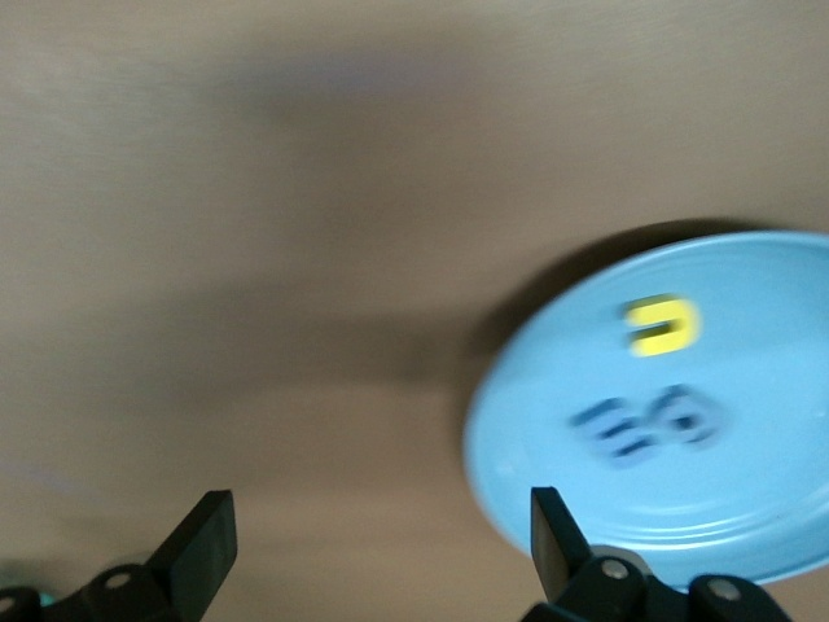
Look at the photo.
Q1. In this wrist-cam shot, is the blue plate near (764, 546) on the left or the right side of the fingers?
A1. Right.

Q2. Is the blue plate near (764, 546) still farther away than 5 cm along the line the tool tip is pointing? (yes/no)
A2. Yes.

